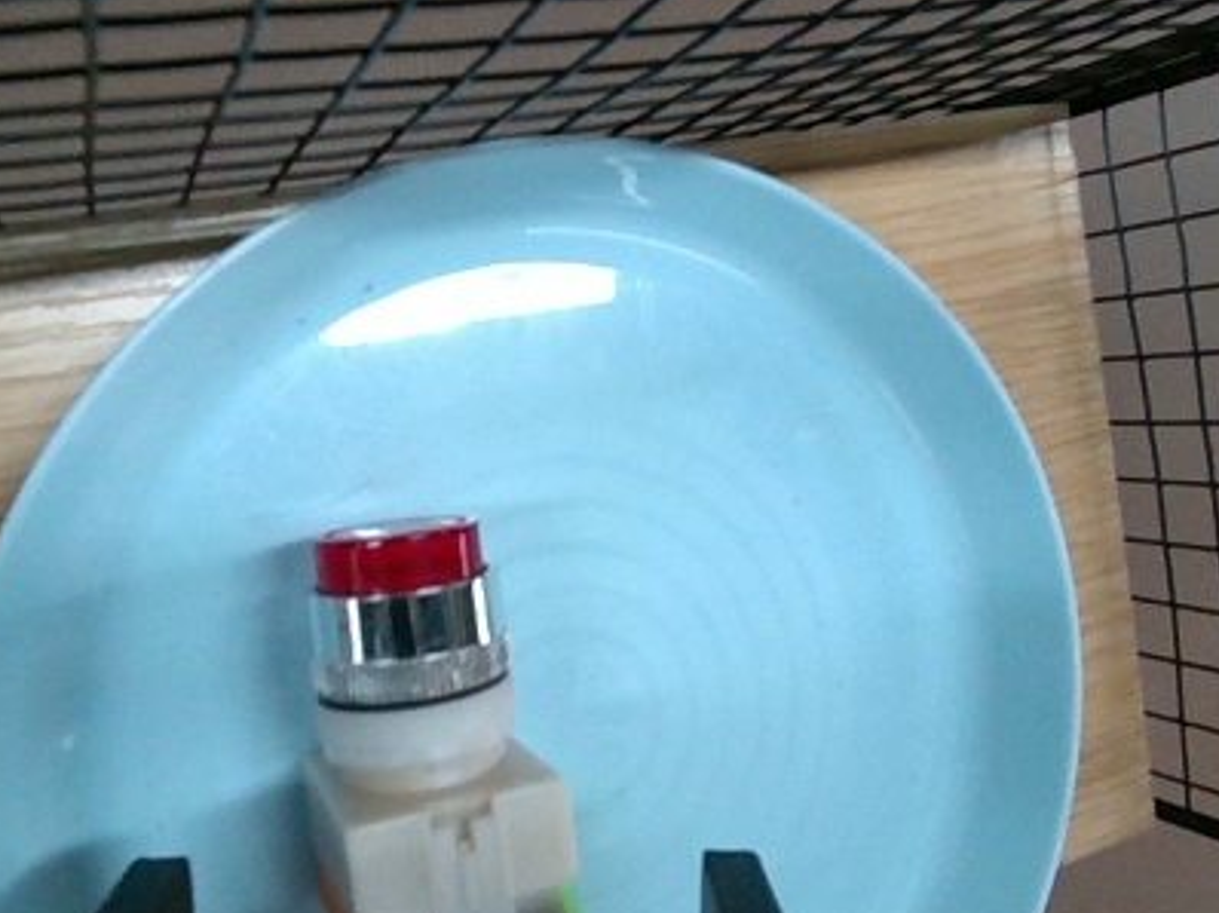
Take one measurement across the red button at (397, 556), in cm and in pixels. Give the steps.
Actual size ~ 2.4 cm
Edges: (315, 566), (479, 548)
Size in the image = sqrt((479 - 315)**2 + (566 - 548)**2) = 165 px
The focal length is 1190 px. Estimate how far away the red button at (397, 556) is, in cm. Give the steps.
Distance from the camera = focal length * actual size / size in the image = 1190 * 2.4 / 165 = 17.3 cm
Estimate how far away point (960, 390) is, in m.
0.215
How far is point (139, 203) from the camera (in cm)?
17.6
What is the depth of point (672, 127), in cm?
20.0
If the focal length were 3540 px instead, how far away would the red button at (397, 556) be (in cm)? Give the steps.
Distance from the camera = focal length * actual size / size in the image = 3540 * 2.4 / 165 = 51.5 cm
